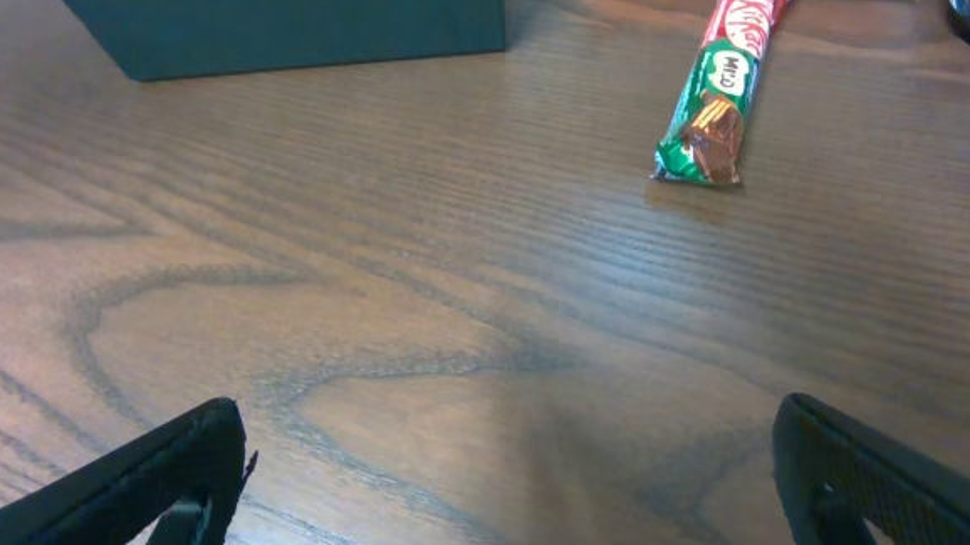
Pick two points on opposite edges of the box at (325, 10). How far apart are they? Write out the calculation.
True size ≈ 21.0 cm
Edges: (73, 10), (502, 10)
Size in pixels = 502 - 73 = 429 px
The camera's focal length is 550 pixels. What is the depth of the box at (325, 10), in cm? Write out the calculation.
Depth = focal length × true size / size in pixels = 550 × 21.0 / 429 = 26.9 cm
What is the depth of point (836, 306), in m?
0.20
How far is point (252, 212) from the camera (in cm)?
24.0
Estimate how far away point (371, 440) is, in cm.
18.6
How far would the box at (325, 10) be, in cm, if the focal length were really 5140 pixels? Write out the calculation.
Depth = focal length × true size / size in pixels = 5140 × 21.0 / 429 = 251.6 cm
